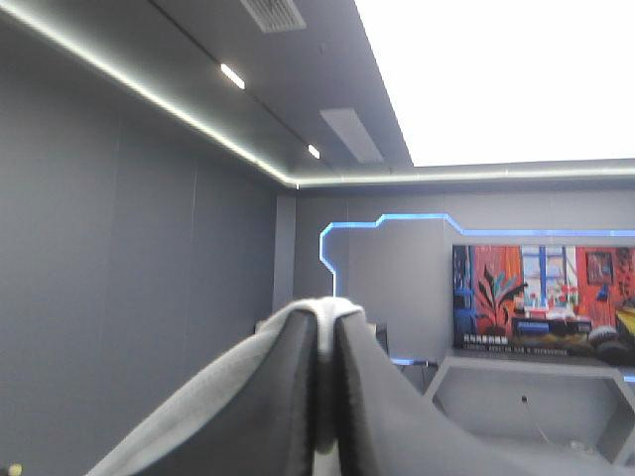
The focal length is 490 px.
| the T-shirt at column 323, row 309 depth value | 115 mm |
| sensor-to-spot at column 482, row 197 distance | 1760 mm |
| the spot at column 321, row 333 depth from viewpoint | 107 mm |
